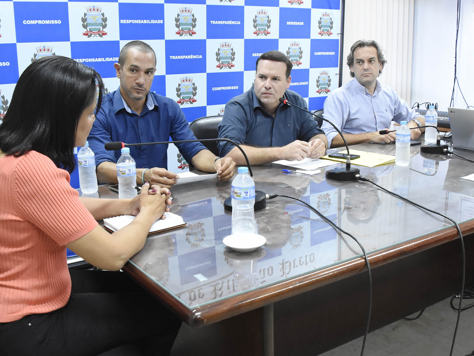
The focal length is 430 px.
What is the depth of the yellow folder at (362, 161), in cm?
204.1
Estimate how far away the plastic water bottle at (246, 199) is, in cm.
122.2
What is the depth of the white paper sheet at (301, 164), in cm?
202.0
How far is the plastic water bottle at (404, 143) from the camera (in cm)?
196.5
